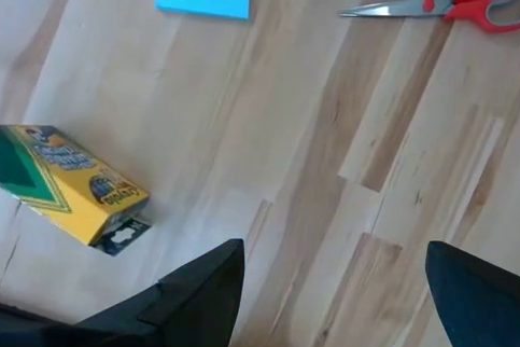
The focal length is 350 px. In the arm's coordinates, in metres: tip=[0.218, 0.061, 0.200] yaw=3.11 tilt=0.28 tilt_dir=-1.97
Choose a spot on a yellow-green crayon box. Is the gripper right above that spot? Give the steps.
Yellow-green crayon box: at (25, 155)
Where the gripper would land: (298, 198)
Gap right in the picture: about -0.188 m
Gap up in the picture: about 0.037 m
Picture right, in the arm's axes = (cos(yaw), sin(yaw)) = (cos(3.11), sin(3.11)) = (-1.000, 0.032)
Picture up, in the arm's axes = (-sin(yaw), cos(yaw)) = (-0.032, -1.000)
Move = gap right * picture right + gap up * picture up = -0.188 * (-1.000, 0.032) + 0.037 * (-0.032, -1.000) = (0.187, -0.043) m
Target = tip + move = (0.218, 0.061) + (0.187, -0.043) = (0.405, 0.018) m
Distance to move = sqrt(0.187^2 + (-0.043)^2) = 0.192 m
Lined up (within 0.02 m)? 0.192 >= 0.02, so no
